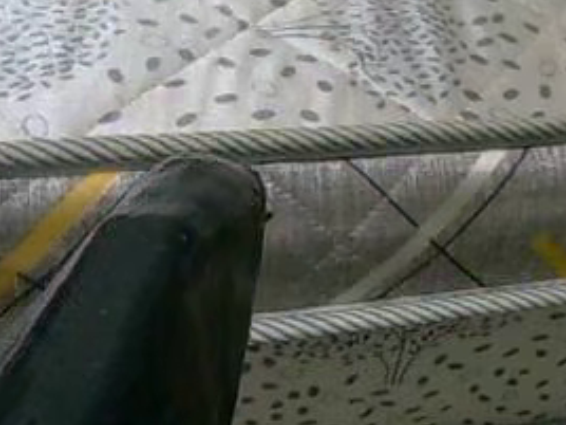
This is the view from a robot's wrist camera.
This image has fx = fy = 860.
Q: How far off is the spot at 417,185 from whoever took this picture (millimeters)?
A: 319 mm
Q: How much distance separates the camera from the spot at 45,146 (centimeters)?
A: 30.4 cm
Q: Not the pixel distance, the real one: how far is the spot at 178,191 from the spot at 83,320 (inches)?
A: 0.9 in
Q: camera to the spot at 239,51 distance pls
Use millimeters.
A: 345 mm
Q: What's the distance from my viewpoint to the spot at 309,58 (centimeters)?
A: 34.5 cm
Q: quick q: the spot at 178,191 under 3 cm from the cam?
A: nope
